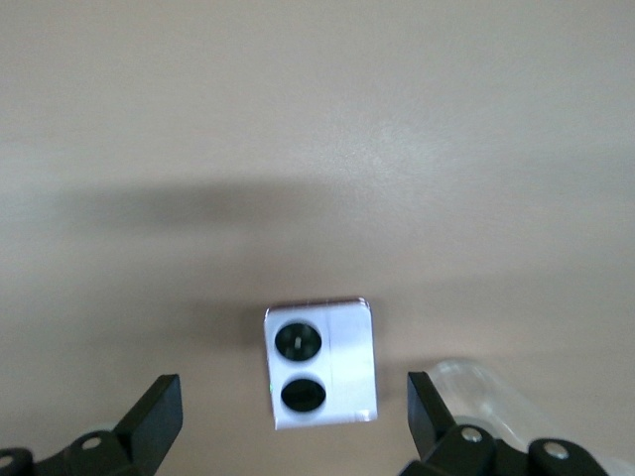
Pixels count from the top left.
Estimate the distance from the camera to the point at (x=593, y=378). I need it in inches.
11.3
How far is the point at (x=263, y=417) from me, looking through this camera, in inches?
11.1
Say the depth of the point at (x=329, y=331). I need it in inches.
10.2
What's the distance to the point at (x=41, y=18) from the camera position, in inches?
9.4
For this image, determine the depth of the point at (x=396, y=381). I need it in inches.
11.1
